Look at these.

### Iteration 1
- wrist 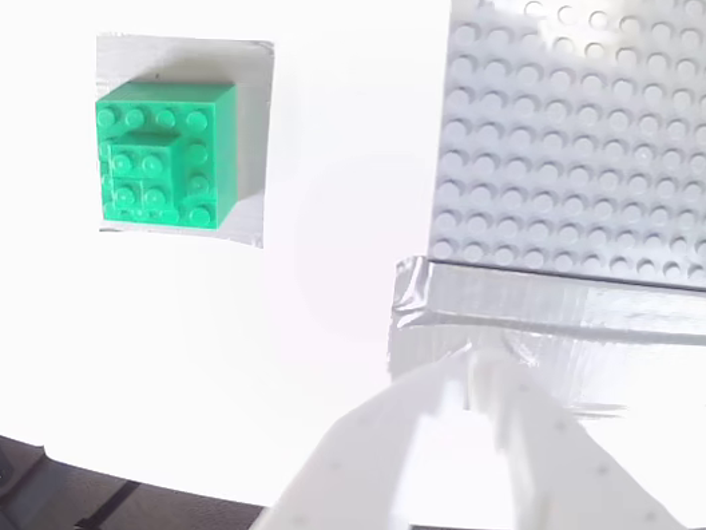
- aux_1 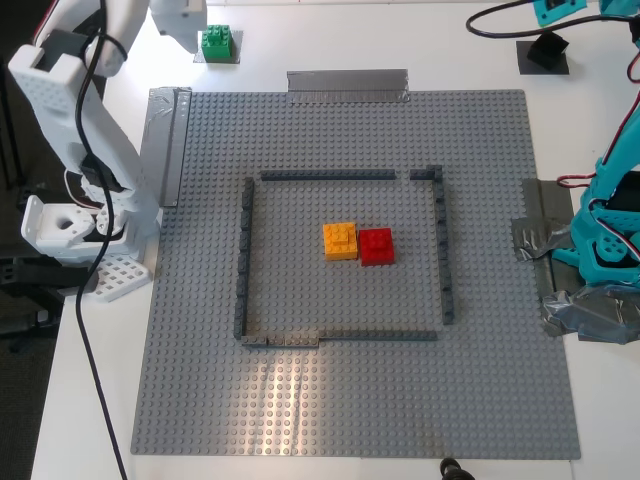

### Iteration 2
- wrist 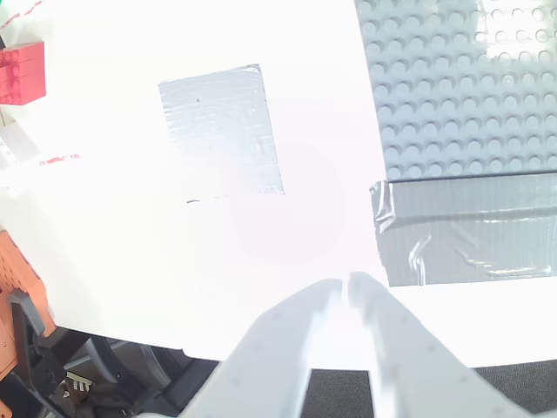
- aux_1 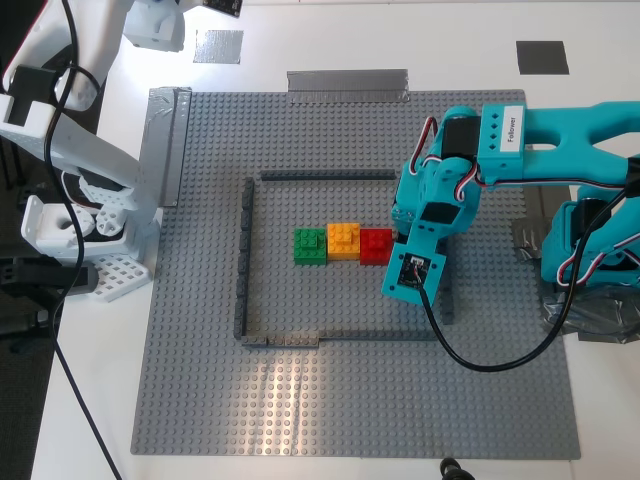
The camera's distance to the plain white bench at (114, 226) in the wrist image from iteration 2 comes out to 24.7 centimeters.
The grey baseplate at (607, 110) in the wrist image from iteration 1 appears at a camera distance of 17.2 centimeters.
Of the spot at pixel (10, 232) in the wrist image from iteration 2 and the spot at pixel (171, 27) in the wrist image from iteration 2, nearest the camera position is the spot at pixel (171, 27) in the wrist image from iteration 2.
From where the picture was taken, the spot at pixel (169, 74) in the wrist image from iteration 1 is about 18.2 centimeters away.
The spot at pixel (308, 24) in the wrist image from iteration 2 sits 17.3 centimeters from the camera.
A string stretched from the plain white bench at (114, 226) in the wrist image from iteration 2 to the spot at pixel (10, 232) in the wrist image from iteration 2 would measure 12.4 centimeters.
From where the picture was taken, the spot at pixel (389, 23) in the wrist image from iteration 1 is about 17.0 centimeters away.
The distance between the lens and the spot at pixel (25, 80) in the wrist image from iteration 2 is 20.5 centimeters.
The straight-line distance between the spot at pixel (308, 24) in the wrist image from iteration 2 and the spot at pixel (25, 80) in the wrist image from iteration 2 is 15.5 centimeters.
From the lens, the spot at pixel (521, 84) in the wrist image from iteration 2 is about 15.4 centimeters away.
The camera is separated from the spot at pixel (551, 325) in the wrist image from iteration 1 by 20.0 centimeters.
